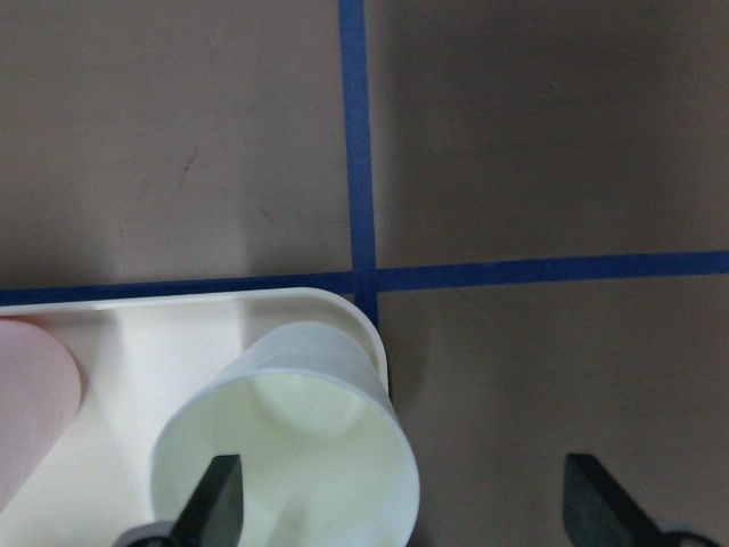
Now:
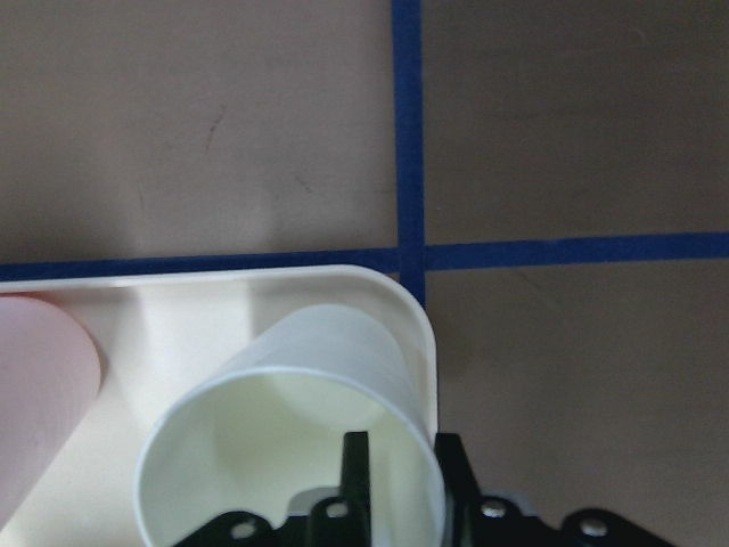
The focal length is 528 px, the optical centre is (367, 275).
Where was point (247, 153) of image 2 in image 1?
[217, 189]
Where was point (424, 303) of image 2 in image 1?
[376, 322]
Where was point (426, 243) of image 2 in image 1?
[377, 267]
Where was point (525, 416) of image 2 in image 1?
[472, 423]
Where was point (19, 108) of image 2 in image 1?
[12, 151]
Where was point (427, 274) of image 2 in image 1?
[379, 294]
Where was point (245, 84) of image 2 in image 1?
[215, 130]
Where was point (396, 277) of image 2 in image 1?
[351, 298]
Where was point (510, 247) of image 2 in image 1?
[452, 270]
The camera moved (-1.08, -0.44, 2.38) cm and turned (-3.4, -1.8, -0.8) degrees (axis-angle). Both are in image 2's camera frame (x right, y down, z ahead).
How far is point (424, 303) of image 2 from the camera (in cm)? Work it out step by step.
Same point in image 1: (376, 322)
Lens distortion: small
Corrected for the turn = (376, 322) rotated by (3.4, 1.8, 0.8) degrees = (392, 291)
Disparity in x = 392 − 424 = -32 px
Pixels from centre = 392 − 367 = 25 px
Depth = (focal length × move right − pixels from centre × move ahead) ÷ disparity = (528 × (-1.08) − 25 × 2.38) ÷ (-32) = (-570.24 − 59.5) ÷ (-32) = -629.74 ÷ (-32) = 19.7 cm
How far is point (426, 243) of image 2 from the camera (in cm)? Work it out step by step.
Same point in image 1: (377, 267)
Lens distortion: small
Corrected for the turn = (377, 267) rotated by (3.4, 1.8, 0.8) degrees = (394, 236)
Disparity in x = 394 − 426 = -32 px
Pixels from centre = 394 − 367 = 27 px
Depth = (focal length × move right − pixels from centre × move ahead) ÷ disparity = (528 × (-1.08) − 27 × 2.38) ÷ (-32) = (-570.24 − 64.26) ÷ (-32) = -634.5 ÷ (-32) = 19.8 cm
